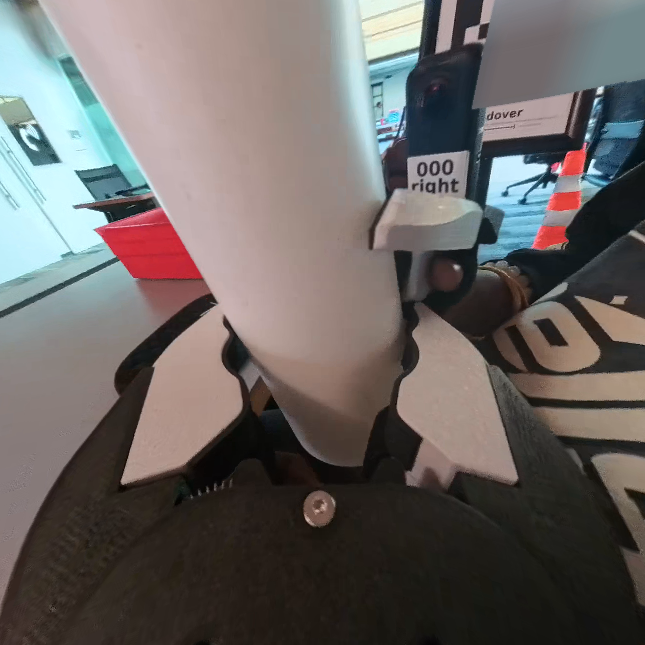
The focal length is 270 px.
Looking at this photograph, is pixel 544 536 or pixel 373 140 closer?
pixel 544 536

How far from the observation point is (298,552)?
0.044 m

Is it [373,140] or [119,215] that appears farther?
[119,215]

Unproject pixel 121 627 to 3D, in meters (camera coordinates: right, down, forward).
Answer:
(-0.028, 0.042, 0.037)

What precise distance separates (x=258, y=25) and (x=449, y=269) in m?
0.095

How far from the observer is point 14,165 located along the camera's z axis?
3.591 meters

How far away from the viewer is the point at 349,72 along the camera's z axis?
0.197ft

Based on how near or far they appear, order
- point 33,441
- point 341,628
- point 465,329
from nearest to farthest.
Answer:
point 341,628, point 465,329, point 33,441

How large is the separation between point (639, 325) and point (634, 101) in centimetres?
232.6

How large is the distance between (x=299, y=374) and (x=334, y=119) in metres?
0.076

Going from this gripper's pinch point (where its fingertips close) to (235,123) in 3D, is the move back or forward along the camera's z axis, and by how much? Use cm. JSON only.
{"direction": "back", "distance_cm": 8.9}

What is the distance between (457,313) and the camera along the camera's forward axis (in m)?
0.185

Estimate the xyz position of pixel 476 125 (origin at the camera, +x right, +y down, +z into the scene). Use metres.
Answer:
(0.089, -0.114, 0.157)

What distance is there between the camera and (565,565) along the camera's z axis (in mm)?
46

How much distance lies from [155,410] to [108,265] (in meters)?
0.778

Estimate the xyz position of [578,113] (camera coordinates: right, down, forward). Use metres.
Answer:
(0.369, -0.301, 0.390)

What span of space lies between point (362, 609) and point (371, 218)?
81 mm

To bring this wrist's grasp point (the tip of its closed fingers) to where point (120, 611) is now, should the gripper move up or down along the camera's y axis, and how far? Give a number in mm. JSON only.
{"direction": "down", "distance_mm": 51}

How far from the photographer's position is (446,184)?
179 mm

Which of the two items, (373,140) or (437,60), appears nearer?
(373,140)

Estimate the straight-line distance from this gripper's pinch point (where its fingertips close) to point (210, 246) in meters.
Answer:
0.077

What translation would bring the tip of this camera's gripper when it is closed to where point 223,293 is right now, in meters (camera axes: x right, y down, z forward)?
(-0.030, 0.001, -0.059)

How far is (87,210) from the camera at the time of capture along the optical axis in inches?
173.51

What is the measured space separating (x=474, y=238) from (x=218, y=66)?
87 millimetres

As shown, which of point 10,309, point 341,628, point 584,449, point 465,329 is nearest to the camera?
point 341,628

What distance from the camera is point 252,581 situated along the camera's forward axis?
0.041 m

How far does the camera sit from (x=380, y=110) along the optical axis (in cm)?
412.7
